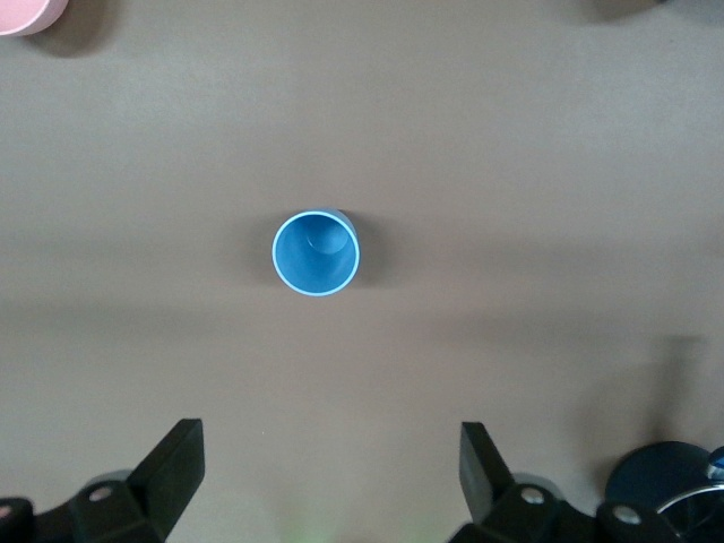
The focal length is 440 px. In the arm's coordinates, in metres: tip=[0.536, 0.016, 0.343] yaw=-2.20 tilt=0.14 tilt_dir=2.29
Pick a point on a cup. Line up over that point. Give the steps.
Cup: pixel (315, 248)
Spot straight below the gripper: (361, 250)
Error right in the picture: about -0.052 m
Error up in the picture: about 0.005 m
Picture right, in the arm's axes = (cos(yaw), sin(yaw)) = (cos(-2.20), sin(-2.20)) = (-0.589, -0.808)
Picture up, in the arm's axes = (-sin(yaw), cos(yaw)) = (0.808, -0.589)
Move = error right * picture right + error up * picture up = -0.052 * (-0.589, -0.808) + 0.005 * (0.808, -0.589) = (0.035, 0.039) m
New position = tip + move = (0.536, 0.016) + (0.035, 0.039) = (0.571, 0.055) m
Length of the move = sqrt(0.035^2 + 0.039^2) = 0.052 m
Lined up already (within 0.02 m)? 0.052 >= 0.02, so no
